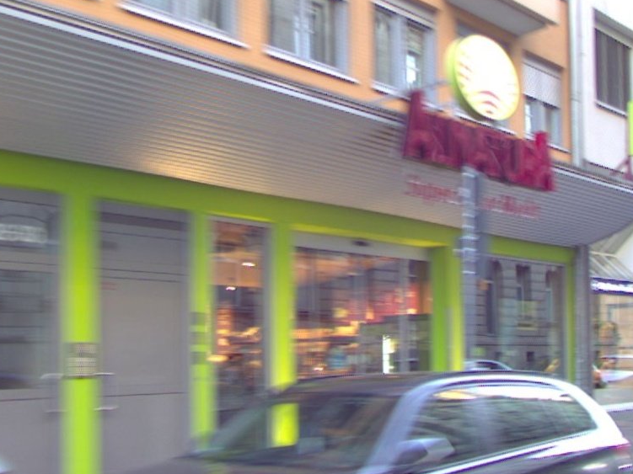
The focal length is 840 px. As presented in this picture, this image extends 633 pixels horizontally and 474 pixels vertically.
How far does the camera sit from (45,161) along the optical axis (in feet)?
26.6

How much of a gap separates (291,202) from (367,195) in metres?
1.14

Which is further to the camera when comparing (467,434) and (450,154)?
(450,154)

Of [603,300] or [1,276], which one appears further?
[603,300]

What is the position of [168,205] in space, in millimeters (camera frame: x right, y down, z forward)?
(-1676, -345, 9334)

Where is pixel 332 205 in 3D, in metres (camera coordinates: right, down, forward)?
(0.17, -0.38, 11.31)

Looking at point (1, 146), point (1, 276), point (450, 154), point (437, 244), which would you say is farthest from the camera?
point (437, 244)

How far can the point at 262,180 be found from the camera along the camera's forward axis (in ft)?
32.6

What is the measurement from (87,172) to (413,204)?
5159 millimetres

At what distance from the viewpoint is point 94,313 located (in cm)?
839

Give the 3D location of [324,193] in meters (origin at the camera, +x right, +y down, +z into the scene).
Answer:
(0.07, -0.53, 10.84)

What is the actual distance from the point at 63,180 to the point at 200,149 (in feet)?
4.77

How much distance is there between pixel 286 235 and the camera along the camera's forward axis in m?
10.6

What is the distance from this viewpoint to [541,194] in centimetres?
1327

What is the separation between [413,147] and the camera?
31.6 ft

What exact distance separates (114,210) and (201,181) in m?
1.24

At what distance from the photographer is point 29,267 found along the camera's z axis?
312 inches

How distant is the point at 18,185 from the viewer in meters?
7.93

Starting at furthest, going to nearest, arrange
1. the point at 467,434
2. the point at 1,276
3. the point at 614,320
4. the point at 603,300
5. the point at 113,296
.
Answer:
1. the point at 603,300
2. the point at 614,320
3. the point at 1,276
4. the point at 113,296
5. the point at 467,434

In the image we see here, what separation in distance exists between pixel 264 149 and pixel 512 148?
146 inches

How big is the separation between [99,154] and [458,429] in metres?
4.87

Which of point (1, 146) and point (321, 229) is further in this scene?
point (321, 229)

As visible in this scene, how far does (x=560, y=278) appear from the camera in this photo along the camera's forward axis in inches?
643
